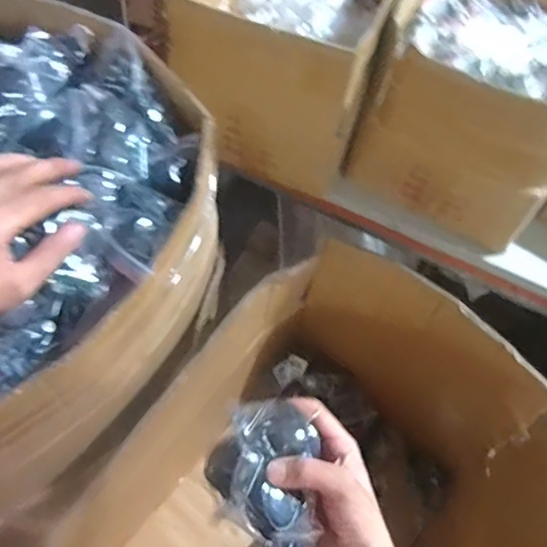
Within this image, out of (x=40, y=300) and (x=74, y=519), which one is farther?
(x=74, y=519)

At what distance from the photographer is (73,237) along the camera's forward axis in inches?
16.02

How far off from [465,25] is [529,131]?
240mm

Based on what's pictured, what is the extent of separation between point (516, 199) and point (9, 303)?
1.837ft

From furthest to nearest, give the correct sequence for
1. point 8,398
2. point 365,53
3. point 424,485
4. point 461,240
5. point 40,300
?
point 424,485
point 461,240
point 365,53
point 40,300
point 8,398

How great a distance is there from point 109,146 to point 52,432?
0.273 metres

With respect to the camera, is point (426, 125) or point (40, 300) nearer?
point (40, 300)

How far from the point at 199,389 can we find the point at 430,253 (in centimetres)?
45.8

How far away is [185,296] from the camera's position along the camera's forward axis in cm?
59.7

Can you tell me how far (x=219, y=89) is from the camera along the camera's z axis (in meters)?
0.634

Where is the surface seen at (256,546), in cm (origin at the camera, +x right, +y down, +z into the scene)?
(-2.8, 44.4, 92.5)

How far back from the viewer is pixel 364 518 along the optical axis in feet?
1.493

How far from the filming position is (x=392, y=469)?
96.9 cm

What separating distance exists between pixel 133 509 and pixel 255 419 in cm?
54.1

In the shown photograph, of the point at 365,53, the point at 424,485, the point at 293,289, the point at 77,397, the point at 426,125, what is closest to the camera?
the point at 77,397

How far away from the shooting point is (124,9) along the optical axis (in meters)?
1.533

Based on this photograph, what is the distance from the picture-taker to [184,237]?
0.484 metres

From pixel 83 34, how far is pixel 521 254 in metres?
0.632

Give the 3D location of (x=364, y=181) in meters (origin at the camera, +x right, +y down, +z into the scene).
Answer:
(0.125, -0.127, 0.716)

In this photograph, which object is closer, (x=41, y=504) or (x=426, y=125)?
(x=426, y=125)

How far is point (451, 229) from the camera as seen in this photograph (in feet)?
2.386

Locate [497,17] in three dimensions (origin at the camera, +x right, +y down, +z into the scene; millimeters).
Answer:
(324, -369, 726)

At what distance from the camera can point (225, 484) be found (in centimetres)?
48.3
